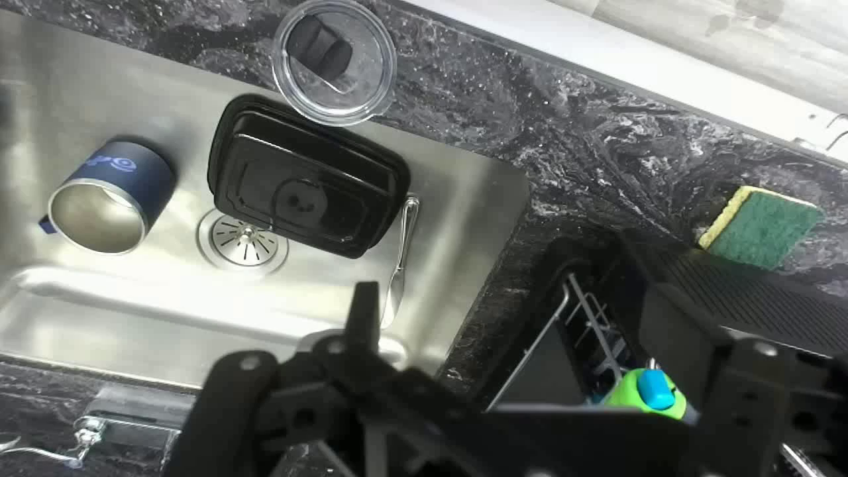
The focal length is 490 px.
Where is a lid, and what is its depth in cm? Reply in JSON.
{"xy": [335, 63], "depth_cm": 36.3}
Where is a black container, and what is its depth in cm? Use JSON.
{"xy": [305, 182], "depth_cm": 54.0}
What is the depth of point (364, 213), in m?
0.568
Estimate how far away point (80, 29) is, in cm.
35.3
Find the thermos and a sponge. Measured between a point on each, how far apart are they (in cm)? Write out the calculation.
Thermos: pixel (122, 185), depth ≈ 49.9 cm
Sponge: pixel (762, 229), depth ≈ 48.0 cm
Offset in the image plane ≈ 64.5 cm
Depth offset = 49.9 - 48.0 = 1.9 cm
Total distance = √(offset in the image plane² + depth offset²) = √(64.5² + 1.9²) = 64.5 cm
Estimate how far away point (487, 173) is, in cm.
58.7
